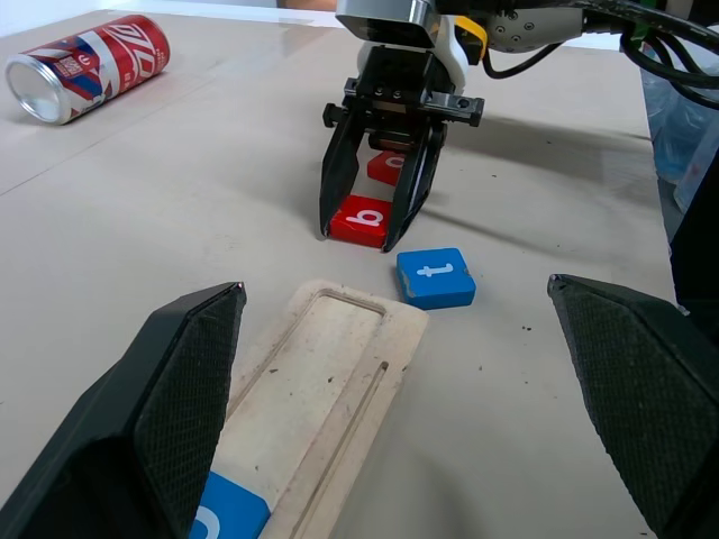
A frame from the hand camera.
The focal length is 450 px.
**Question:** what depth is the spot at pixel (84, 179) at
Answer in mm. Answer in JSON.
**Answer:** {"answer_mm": 291}

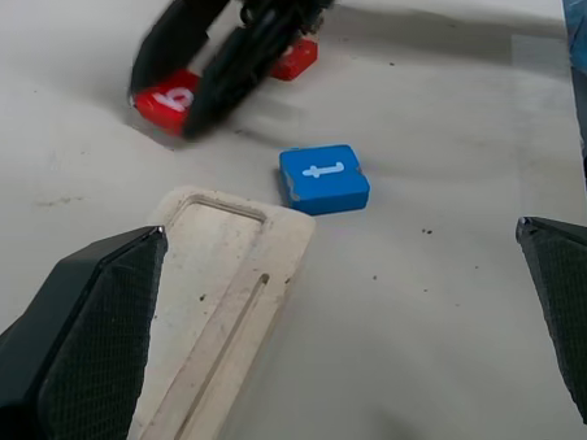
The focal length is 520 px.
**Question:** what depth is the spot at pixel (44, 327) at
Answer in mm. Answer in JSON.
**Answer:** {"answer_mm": 65}

